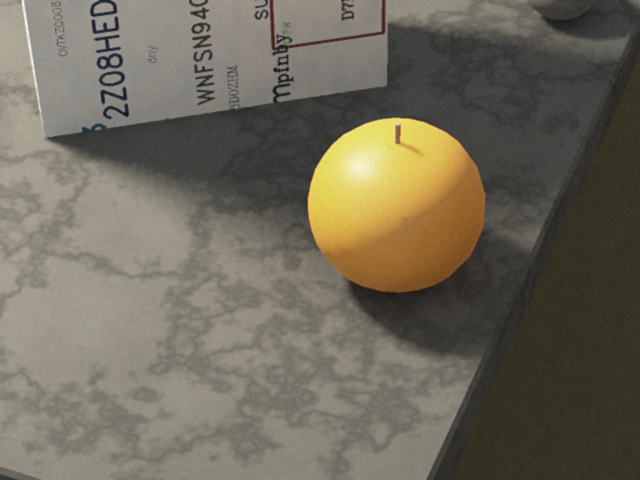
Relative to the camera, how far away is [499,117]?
0.86 metres

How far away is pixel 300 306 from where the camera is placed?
77.2cm

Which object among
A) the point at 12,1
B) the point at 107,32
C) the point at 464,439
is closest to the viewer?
the point at 464,439

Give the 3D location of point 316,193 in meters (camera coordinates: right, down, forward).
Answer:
(-0.001, -0.019, 0.752)

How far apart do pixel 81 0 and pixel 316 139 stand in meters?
0.13

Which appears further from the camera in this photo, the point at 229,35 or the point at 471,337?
the point at 229,35

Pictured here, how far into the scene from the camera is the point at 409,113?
0.87 metres

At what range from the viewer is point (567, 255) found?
1840 millimetres

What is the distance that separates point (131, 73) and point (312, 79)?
88 millimetres

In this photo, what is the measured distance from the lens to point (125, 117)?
0.86 m

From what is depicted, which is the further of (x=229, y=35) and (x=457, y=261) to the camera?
(x=229, y=35)

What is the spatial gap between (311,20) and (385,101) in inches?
2.26

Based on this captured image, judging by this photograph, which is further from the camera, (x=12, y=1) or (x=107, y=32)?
(x=12, y=1)

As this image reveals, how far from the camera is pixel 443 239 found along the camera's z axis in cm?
73.7

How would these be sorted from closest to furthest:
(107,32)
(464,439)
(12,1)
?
(464,439), (107,32), (12,1)

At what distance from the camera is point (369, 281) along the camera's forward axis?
75.1 centimetres

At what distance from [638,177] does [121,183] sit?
1175 mm

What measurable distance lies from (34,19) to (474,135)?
8.26 inches

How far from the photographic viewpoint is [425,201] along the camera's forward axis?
28.80 inches

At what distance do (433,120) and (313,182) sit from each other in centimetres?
12.3

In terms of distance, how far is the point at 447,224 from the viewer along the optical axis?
2.415 feet

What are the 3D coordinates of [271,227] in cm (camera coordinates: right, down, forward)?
(-2.2, -0.6, 80.9)

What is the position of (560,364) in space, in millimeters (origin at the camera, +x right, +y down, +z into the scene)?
(228, 118, 1729)
